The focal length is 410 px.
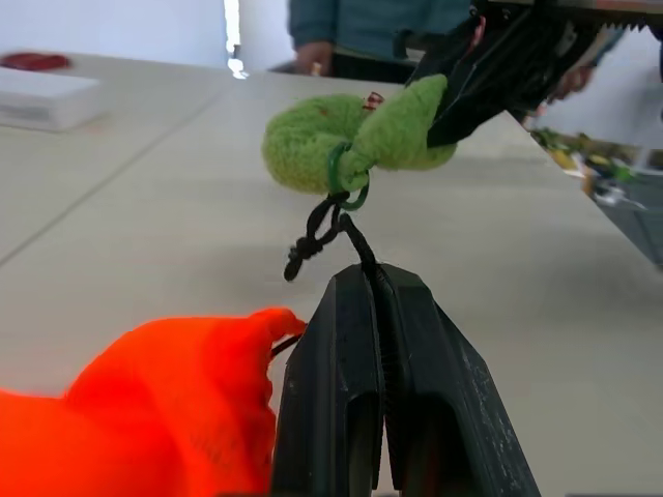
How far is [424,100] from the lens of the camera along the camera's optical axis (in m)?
0.131

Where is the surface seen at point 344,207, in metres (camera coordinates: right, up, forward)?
(0.004, 0.015, 0.143)

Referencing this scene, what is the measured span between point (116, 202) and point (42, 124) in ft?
0.608

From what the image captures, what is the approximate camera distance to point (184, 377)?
0.117m

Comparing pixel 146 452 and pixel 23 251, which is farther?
pixel 23 251

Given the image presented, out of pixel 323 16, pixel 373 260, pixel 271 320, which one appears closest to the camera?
pixel 373 260

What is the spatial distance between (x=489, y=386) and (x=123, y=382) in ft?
0.368

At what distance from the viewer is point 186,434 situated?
10.8 cm

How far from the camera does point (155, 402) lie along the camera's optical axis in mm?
119

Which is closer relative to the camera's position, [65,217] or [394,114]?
[394,114]

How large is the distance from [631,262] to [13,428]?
1.095ft

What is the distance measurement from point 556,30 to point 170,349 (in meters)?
0.180

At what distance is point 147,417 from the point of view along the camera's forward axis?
0.399 feet

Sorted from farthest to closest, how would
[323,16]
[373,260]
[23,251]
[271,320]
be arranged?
[323,16] > [23,251] > [271,320] > [373,260]

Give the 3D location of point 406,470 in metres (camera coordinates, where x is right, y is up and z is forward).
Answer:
(0.012, -0.036, 0.066)

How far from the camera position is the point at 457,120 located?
141 mm

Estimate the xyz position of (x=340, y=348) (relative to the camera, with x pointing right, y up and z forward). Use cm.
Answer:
(0.1, -1.6, 6.5)

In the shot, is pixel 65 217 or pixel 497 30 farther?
pixel 65 217

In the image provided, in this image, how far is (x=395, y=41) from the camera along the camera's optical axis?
0.213 meters

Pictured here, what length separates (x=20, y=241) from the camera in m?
0.239

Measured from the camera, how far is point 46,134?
378mm

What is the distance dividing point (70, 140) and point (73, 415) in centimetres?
33.1
